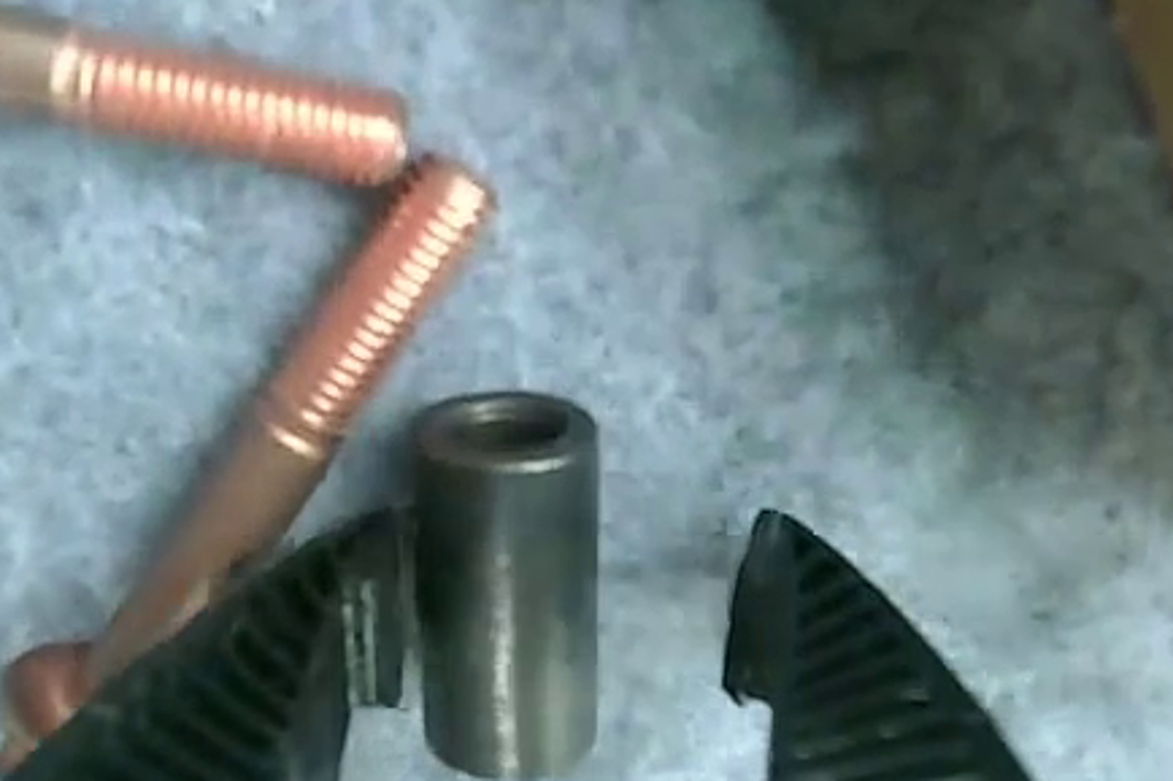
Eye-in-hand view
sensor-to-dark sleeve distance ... 107 mm
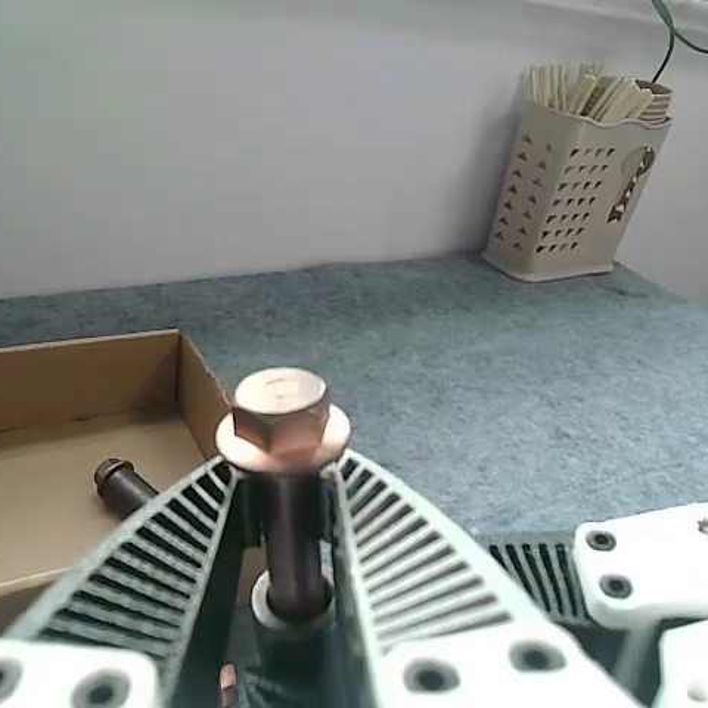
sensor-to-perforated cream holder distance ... 698 mm
